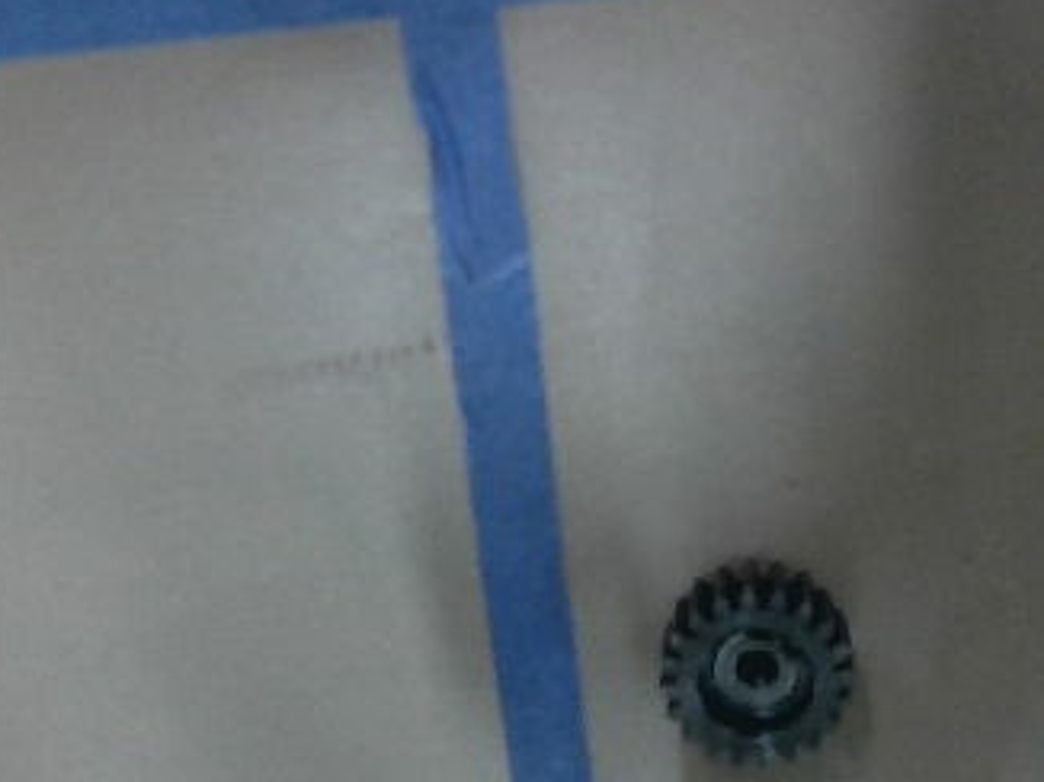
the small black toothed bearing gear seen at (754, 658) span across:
2.2 centimeters
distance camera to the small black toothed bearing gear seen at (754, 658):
16.7 centimeters
